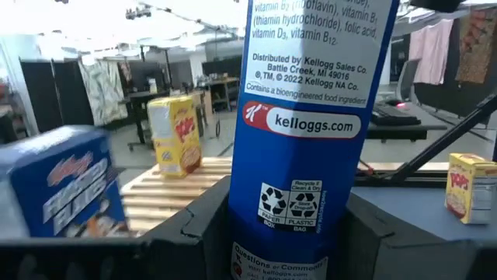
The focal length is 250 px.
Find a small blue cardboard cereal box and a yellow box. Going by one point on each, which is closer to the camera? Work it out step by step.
Small blue cardboard cereal box: at (60, 198), depth ~ 14.0 cm
Yellow box: at (471, 174), depth ~ 45.8 cm
Comparison: 14.0 < 45.8
Answer: small blue cardboard cereal box
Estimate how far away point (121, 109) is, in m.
5.775
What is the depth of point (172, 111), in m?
0.379
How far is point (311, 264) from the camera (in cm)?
7.4
